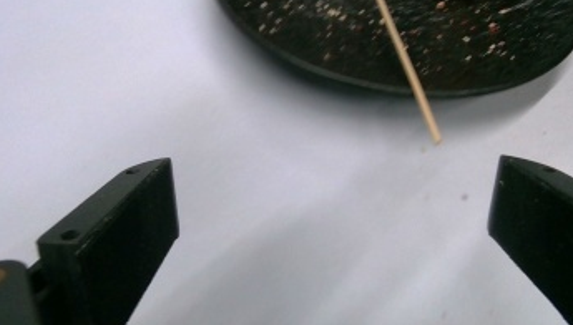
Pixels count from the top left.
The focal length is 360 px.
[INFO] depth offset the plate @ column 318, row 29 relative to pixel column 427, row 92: 3.4 centimeters.
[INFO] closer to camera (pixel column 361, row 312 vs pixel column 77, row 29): Pixel column 361, row 312.
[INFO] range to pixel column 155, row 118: 17.0 centimeters.
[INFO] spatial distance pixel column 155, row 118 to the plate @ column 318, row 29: 9.2 centimeters.
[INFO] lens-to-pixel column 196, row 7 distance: 21.0 centimeters.
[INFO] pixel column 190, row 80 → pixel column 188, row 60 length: 1.4 centimeters.
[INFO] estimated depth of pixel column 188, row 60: 18.8 centimeters.
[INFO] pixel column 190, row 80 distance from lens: 18.1 centimeters.
